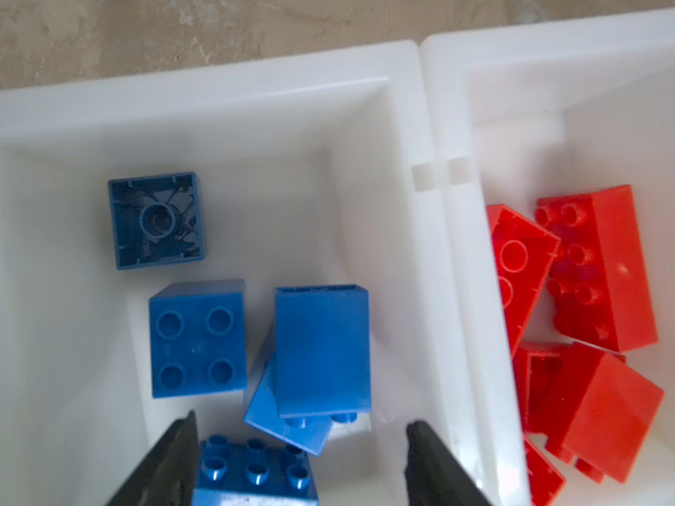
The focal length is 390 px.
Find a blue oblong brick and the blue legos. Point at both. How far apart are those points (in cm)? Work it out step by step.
Blue oblong brick: pixel (253, 493), depth ≈ 14.0 cm
Blue legos: pixel (199, 337), depth ≈ 13.1 cm
Difference across the image ≈ 5.7 cm
Depth difference = 14.0 − 13.1 = 0.9 cm
Distance = √(difference across the image² + depth difference²) = √(5.7² + 0.9²) = 5.8 cm
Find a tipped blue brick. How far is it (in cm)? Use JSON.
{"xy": [321, 350], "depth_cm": 12.8}
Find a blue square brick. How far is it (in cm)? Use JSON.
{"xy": [156, 220], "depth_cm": 14.9}
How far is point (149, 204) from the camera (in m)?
0.146
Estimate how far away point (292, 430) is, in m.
0.142
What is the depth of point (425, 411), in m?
0.118
